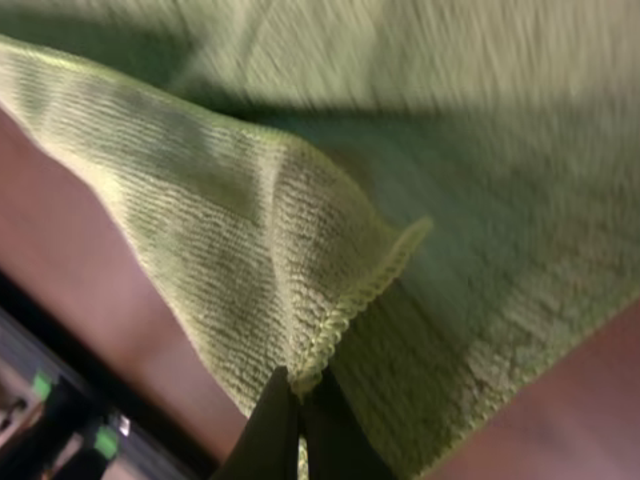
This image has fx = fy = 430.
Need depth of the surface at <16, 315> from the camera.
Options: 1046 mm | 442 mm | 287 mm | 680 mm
287 mm

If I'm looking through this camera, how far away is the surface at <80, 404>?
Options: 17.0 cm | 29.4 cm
29.4 cm

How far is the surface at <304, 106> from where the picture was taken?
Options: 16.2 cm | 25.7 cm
16.2 cm

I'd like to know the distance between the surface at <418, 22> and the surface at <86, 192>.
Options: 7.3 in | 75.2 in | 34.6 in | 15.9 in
7.3 in

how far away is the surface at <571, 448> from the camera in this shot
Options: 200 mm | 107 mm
200 mm

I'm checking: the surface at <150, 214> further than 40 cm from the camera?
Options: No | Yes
No

